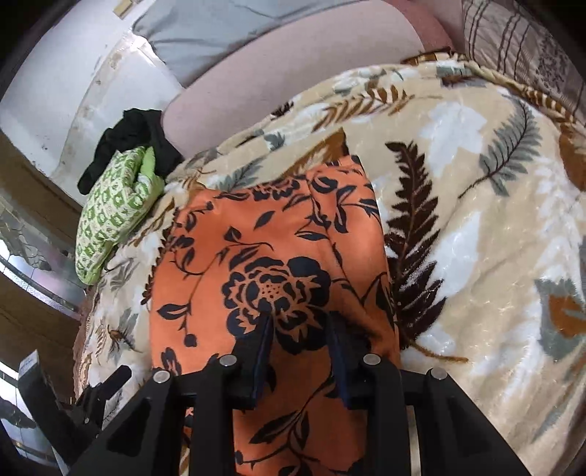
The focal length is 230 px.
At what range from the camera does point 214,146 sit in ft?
1.495

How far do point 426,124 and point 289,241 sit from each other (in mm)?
216

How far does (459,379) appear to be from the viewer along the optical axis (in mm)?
95

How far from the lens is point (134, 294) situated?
0.367m

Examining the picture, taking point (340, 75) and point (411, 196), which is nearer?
point (411, 196)

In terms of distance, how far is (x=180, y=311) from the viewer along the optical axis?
0.159 m

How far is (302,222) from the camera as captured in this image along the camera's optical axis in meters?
0.168

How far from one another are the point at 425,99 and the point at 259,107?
0.324 metres

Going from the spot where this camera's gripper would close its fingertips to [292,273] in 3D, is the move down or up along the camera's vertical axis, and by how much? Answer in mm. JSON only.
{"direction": "up", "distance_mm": 27}

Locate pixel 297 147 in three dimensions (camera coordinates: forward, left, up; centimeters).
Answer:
(29.7, 0.0, 15.9)

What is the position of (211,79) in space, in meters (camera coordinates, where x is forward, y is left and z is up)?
(0.374, 0.199, 0.417)

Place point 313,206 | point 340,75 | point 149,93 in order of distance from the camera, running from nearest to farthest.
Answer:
point 313,206 → point 340,75 → point 149,93

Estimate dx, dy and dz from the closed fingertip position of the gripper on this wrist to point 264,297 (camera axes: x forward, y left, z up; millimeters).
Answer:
(12, 22, 12)

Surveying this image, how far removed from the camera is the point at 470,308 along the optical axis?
0.367 feet

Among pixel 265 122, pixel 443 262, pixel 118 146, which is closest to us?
pixel 443 262

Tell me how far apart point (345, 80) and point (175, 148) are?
1.392 feet

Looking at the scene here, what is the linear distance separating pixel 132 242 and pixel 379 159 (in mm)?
523

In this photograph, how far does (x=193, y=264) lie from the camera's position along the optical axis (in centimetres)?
18.3

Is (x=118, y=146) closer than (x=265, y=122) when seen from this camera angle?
No

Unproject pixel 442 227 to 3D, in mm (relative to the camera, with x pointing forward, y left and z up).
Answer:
(150, -114, 24)

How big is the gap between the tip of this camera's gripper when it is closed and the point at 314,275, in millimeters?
28

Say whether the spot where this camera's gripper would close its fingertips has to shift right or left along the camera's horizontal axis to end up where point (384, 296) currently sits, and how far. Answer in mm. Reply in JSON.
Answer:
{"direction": "right", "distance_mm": 47}

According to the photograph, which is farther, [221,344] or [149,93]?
[149,93]

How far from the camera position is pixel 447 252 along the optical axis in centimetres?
14.0

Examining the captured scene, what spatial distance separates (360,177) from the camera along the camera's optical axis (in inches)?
6.79

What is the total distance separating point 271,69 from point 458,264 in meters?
0.466
